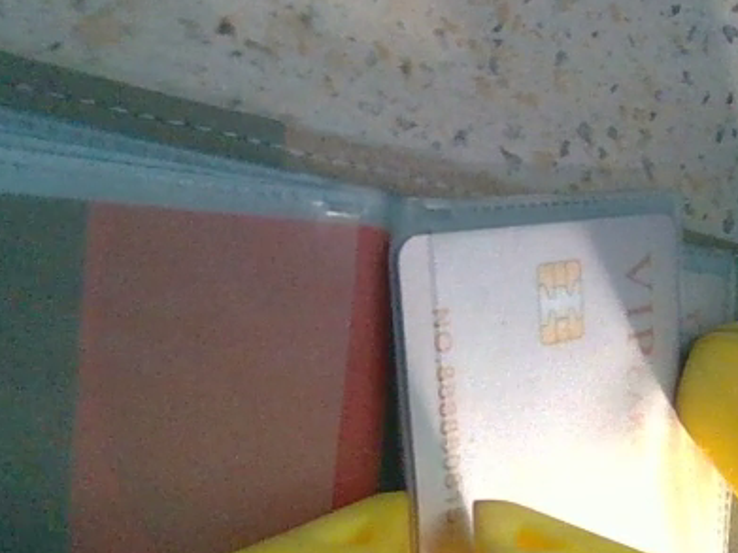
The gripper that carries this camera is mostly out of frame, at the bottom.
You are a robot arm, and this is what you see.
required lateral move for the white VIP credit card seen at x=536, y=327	right
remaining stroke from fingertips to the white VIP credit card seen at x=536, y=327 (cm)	2.0
